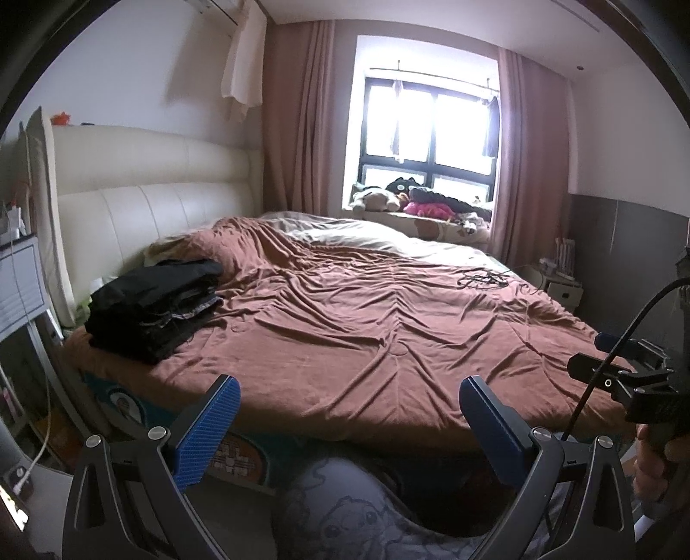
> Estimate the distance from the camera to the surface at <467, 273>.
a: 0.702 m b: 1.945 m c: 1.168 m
c
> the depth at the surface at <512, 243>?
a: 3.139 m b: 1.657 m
b
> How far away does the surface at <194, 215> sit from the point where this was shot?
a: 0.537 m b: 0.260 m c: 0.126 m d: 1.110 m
d
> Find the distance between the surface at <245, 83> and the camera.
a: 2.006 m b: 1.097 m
b
